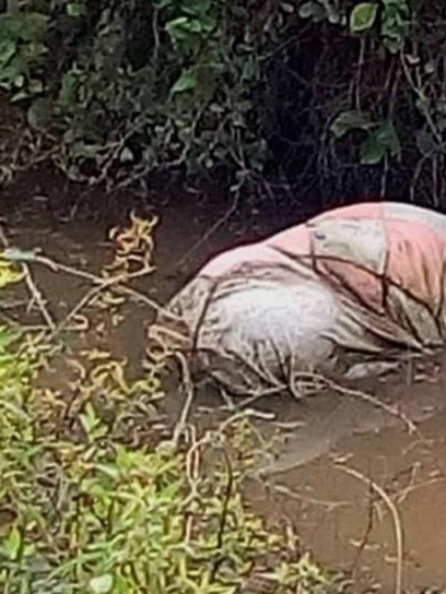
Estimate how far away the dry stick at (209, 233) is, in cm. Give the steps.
Opposite edges: (240, 200), (174, 272)
Actual size ≈ 28.6 cm
Size in pixels = √((240 − 174)² + (272 − 200)²) = 98 px
Focal length ≈ 2000 px
Distance from the camera = focal length × actual size / size in pixels = 2000 × 28.6 / 98 = 583.7 cm
